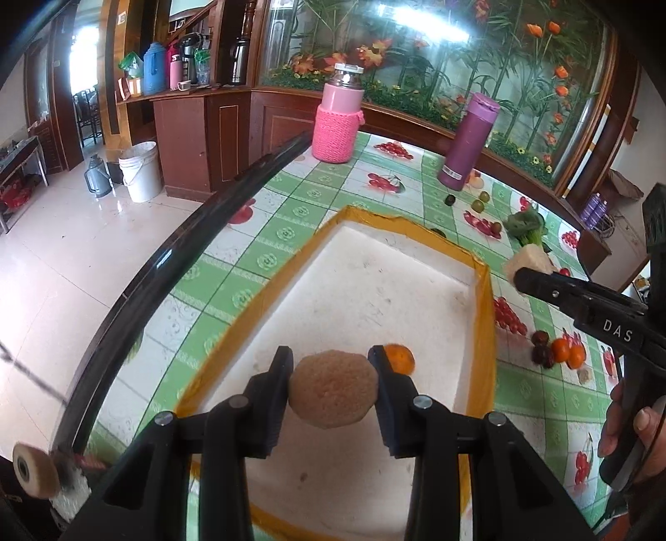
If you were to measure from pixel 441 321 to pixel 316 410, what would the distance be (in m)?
0.202

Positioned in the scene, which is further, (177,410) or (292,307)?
(292,307)

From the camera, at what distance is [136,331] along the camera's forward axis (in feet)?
0.579

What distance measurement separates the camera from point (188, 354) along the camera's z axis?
18.1 centimetres

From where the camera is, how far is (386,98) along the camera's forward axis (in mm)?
984

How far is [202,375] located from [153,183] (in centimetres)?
181.7

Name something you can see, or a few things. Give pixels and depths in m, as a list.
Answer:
- orange (401, 358): 0.184 m
- tray (483, 291): 0.242 m

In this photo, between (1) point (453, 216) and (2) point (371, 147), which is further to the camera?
(2) point (371, 147)

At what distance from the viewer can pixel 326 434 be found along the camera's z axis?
0.164 metres

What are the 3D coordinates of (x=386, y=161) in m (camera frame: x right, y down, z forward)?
(0.122, -0.266, 0.486)

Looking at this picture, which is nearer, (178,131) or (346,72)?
(346,72)

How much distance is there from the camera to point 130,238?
1.181 meters

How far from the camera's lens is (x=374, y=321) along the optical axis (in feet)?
0.768

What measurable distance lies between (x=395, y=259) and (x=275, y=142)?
4.167ft

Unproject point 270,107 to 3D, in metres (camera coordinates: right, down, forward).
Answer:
(-0.306, -0.939, 1.072)

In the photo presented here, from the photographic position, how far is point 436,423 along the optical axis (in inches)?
2.50

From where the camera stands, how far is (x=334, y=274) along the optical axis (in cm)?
26.0
